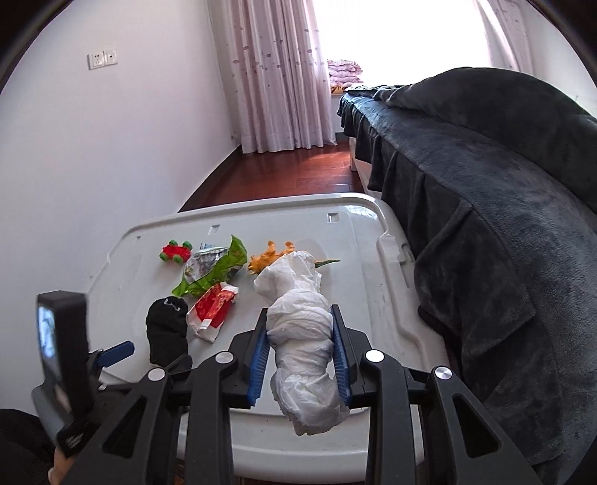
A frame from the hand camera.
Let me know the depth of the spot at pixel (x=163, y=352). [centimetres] 20
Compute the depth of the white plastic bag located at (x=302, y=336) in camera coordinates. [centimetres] 10
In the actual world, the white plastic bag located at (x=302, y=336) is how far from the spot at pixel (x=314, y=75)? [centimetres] 195
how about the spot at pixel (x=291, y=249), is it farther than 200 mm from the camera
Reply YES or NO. YES
